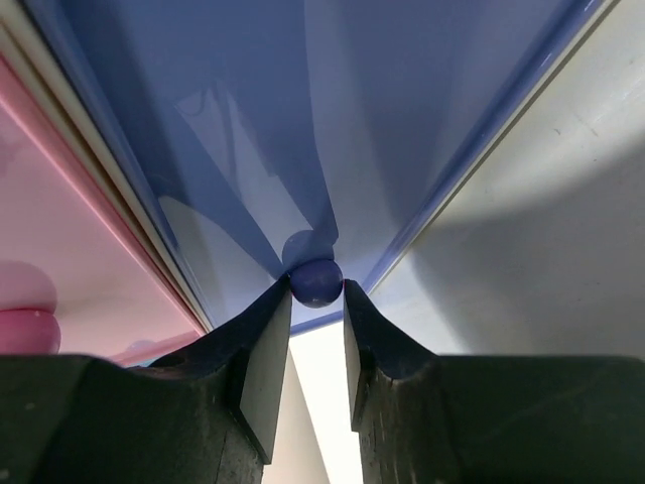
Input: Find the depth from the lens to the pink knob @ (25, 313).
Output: 9.2 cm
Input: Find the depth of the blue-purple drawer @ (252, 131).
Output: 7.1 cm
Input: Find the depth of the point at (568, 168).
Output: 7.9 cm
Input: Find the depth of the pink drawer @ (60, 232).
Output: 7.2 cm
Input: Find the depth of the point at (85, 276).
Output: 8.9 cm
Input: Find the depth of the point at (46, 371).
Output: 3.3 cm
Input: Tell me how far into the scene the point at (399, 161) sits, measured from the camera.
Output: 9.6 cm
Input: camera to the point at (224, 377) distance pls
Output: 6.4 cm
